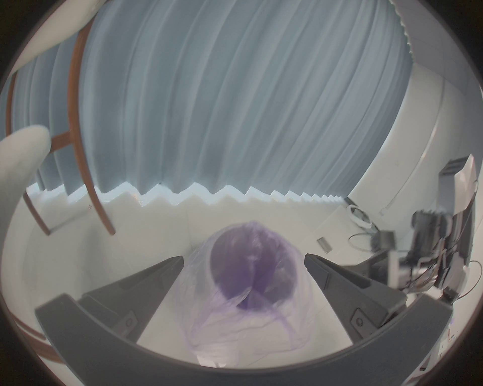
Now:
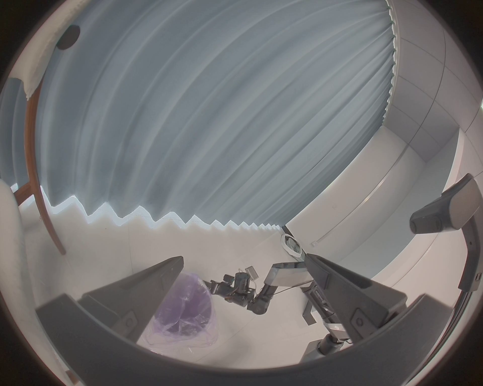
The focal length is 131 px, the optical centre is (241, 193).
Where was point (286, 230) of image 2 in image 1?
[350, 201]
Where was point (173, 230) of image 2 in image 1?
[232, 204]
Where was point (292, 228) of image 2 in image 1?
[356, 197]
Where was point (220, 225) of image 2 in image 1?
[280, 195]
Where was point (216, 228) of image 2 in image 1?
[276, 199]
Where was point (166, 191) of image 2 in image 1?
[218, 158]
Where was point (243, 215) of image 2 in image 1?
[303, 183]
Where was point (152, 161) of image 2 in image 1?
[198, 126]
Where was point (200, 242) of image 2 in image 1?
[262, 214]
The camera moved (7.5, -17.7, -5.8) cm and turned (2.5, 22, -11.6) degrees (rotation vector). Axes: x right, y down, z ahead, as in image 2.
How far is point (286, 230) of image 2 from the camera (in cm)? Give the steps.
Match in image 1: (350, 201)
Lens distortion: too large to triangulate
Depth: about 220.6 cm
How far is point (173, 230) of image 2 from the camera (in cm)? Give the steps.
Match in image 1: (232, 204)
Lens distortion: too large to triangulate
Depth: about 75.9 cm
